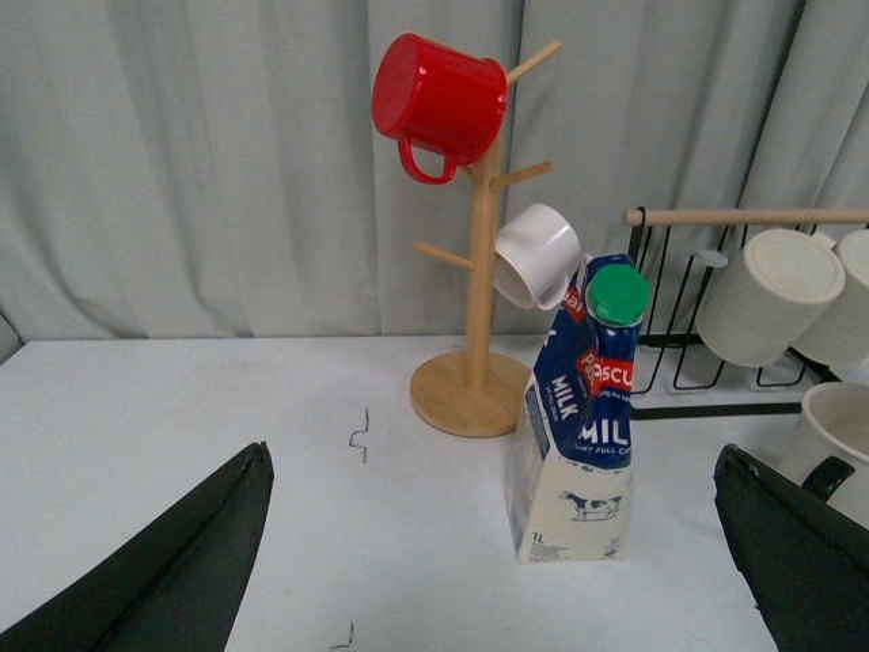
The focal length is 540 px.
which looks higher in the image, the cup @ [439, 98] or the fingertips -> the cup @ [439, 98]
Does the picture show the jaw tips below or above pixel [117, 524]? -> above
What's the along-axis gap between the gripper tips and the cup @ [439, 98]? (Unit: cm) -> approx. 28.2 cm
